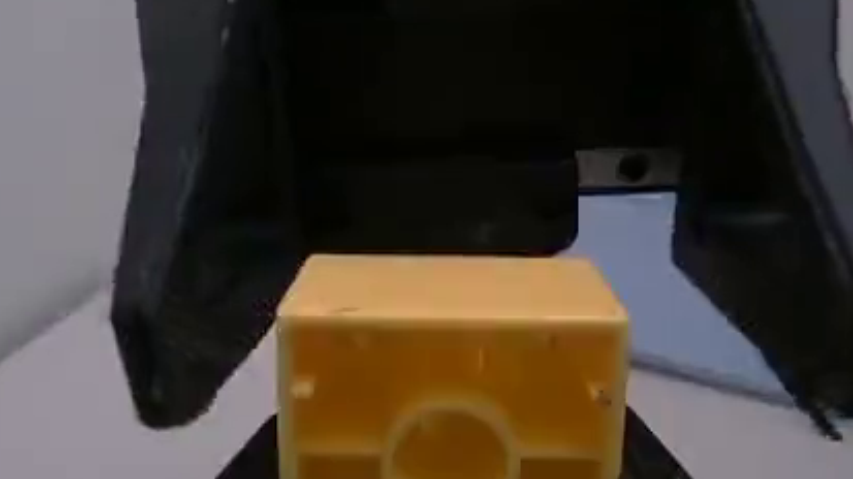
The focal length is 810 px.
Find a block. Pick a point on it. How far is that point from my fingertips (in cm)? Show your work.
Where the fingertips would meet: pixel (451, 451), depth ≈ 9.5 cm
Block: pixel (453, 451), depth ≈ 7.6 cm
Ahead = object depth - fingertip depth = 7.6 - 9.5 = -1.9 cm
Right of the fingertips ≈ 0.0 cm
Down from the fingertips ≈ -0.7 cm
Straight-line distance = √(ahead² + right² + down²) = √((-1.9)² + 0.0² + (-0.7)²) = 2.0 cm
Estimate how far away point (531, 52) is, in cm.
14.4
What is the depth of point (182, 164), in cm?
9.0
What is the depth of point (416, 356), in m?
0.07
